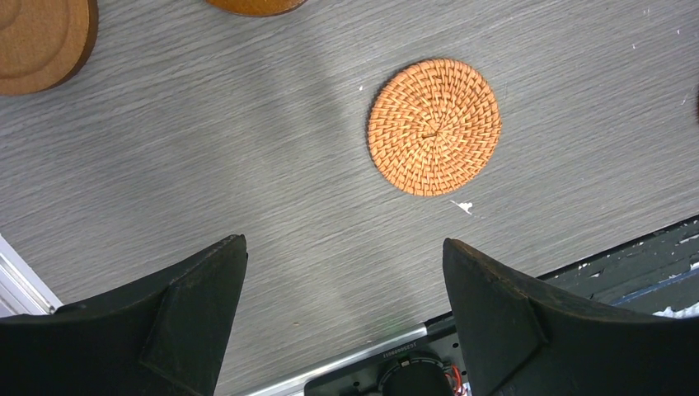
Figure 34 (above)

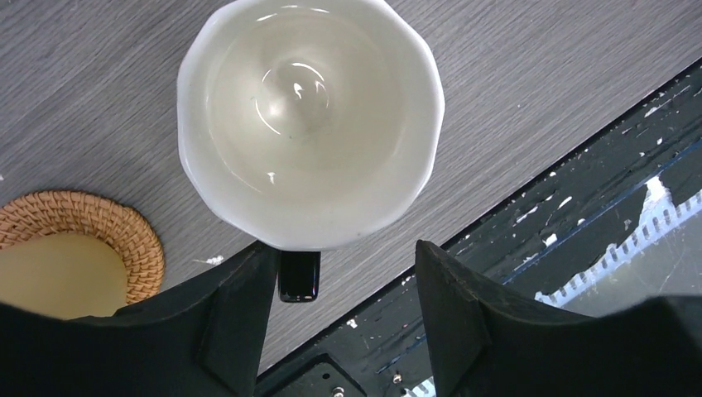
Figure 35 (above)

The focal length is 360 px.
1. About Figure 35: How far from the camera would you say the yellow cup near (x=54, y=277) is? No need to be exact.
Approximately 17 cm.
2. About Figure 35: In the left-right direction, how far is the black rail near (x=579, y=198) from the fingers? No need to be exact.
Approximately 19 cm right.
